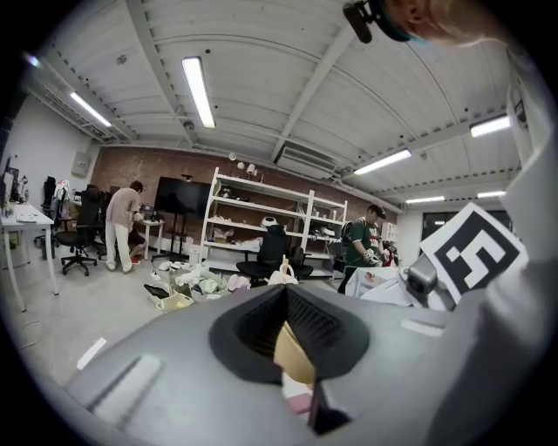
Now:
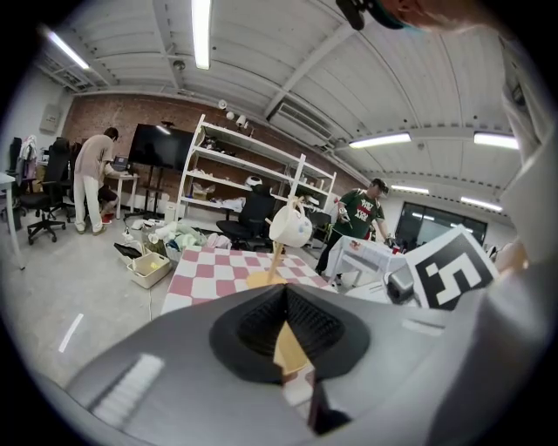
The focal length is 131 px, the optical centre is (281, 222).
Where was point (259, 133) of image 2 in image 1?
[269, 176]
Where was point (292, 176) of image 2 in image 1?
[304, 211]
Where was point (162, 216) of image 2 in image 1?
[187, 257]
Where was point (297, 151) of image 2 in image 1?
[306, 186]
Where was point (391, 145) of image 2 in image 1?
[395, 163]
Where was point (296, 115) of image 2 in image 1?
[298, 155]
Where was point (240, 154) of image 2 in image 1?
[253, 198]
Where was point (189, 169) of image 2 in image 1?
[209, 216]
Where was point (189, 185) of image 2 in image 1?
[210, 230]
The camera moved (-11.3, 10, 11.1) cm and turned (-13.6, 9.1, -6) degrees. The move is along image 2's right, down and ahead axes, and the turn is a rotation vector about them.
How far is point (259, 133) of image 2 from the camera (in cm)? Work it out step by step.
Same point in image 1: (269, 176)
Lens distortion: too large to triangulate
Depth by eye ≈ 254.7 cm
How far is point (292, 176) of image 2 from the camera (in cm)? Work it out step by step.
Same point in image 1: (304, 211)
Lens distortion: small
Corrected for the turn = (304, 211) rotated by (13.6, -9.1, 6) degrees = (286, 180)
Parallax in x = 286 - 292 = -6 px, too small to triangulate
Depth by eye ≈ 301.8 cm
